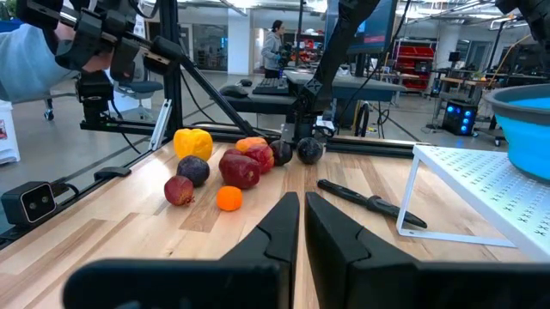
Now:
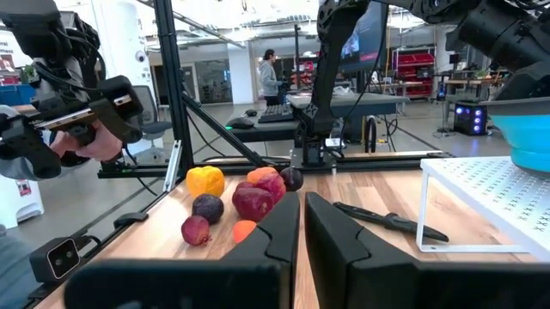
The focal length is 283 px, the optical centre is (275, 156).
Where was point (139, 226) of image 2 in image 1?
[120, 180]
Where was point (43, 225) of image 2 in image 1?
[18, 172]
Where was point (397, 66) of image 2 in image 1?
[397, 56]
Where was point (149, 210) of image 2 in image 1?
[132, 166]
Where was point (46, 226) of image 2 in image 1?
[21, 173]
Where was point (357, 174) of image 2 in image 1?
[346, 156]
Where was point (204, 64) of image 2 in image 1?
[201, 28]
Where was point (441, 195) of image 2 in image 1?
[424, 184]
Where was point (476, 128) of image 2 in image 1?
[463, 128]
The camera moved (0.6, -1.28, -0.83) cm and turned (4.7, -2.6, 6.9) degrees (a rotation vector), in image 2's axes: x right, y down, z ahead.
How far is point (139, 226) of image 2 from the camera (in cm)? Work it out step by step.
Same point in image 1: (120, 180)
Lens distortion: small
Without the rotation = (120, 180) rotated by (-4.7, 2.6, -6.9) degrees = (140, 220)
Parallax in y = 220 − 226 = -6 px, too small to triangulate
Depth by eye ≈ 53.1 cm
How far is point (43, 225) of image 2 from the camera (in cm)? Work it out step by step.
Same point in image 1: (18, 172)
Lens distortion: small
Without the rotation = (18, 172) rotated by (-4.7, 2.6, -6.9) degrees = (43, 224)
Parallax in y = 224 − 225 = -1 px, too small to triangulate
Depth by eye ≈ 234.6 cm
